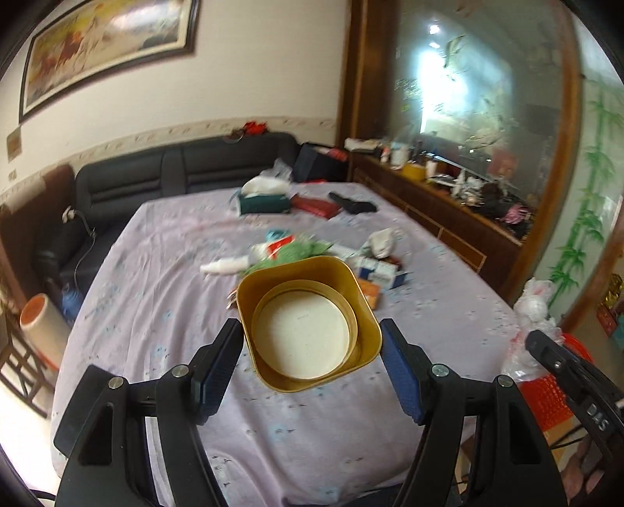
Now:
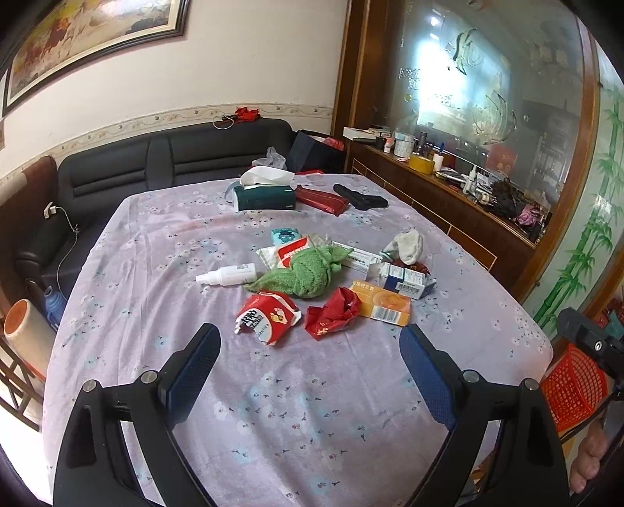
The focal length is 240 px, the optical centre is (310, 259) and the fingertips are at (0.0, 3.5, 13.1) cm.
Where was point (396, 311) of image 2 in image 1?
[364, 295]
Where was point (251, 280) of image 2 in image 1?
[244, 269]
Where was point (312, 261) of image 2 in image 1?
[292, 252]
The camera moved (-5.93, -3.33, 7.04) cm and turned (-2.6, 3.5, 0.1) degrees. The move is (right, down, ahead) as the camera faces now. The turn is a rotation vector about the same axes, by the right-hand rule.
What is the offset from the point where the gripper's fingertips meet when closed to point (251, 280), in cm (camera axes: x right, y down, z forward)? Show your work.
Same point in image 1: (244, 269)
Lens distortion: small
Corrected for the turn = (244, 269) rotated by (2.6, -3.5, -0.1) degrees = (228, 258)
Parallax in x = 228 - 251 = -23 px
Pixels from centre = 228 - 310 = -82 px
Depth = (focal length * move right - pixels from centre * move ahead) / parallax = (240 * (-5.93) - (-82) * 7.04) / (-23) = (-1423.2 - (-577.28)) / (-23) = -845.92 / (-23) = 36.8 cm
Right of the camera: about -9.3 cm
Down from the camera: about 3.3 cm
From the fingertips = (right, down, depth) - fingertips = (-9.3, 3.3, 36.8) - (0.0, 3.5, 13.1) = (-9.3, -0.2, 23.7) cm
Between the fingers? no
